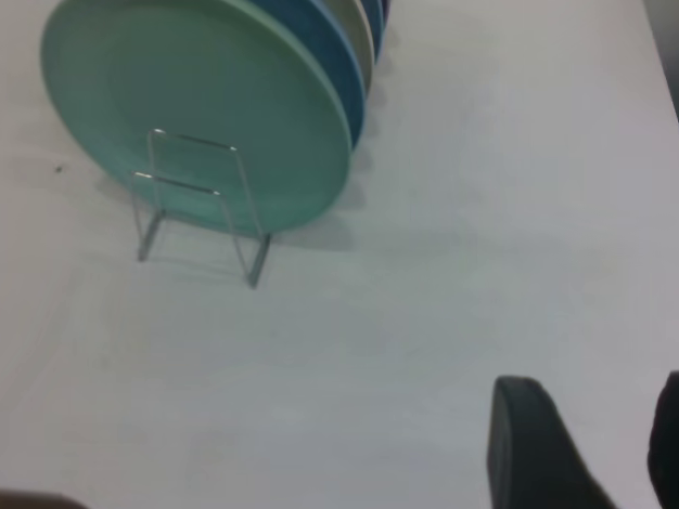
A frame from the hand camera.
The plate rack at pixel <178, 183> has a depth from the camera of 0.470 metres.
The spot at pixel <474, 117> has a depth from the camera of 0.568 metres.
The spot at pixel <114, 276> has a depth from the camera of 0.470 metres.
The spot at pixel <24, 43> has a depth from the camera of 0.585 metres.
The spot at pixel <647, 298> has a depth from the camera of 0.484 metres.
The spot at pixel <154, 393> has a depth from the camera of 0.427 metres.
